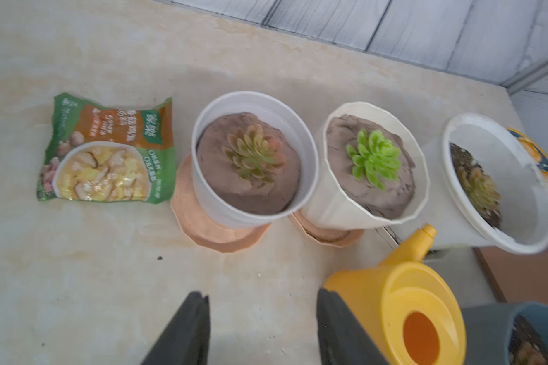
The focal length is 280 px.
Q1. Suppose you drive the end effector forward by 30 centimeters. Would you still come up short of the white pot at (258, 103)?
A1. No.

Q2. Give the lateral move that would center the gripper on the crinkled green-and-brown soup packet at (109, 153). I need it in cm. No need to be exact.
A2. Should be 17 centimeters to the left.

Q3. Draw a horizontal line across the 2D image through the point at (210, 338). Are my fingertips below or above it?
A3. In the 2D image, the fingertips are above the point at (210, 338).

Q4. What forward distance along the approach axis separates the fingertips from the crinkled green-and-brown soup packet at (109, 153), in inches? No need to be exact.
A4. 9 inches forward.

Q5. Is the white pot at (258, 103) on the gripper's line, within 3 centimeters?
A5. Yes.

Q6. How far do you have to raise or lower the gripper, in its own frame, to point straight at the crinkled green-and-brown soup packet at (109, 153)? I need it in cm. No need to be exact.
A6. Move the gripper 7 centimeters down.

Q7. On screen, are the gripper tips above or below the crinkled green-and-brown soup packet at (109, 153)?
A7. In the frame, the gripper tips are below the crinkled green-and-brown soup packet at (109, 153).

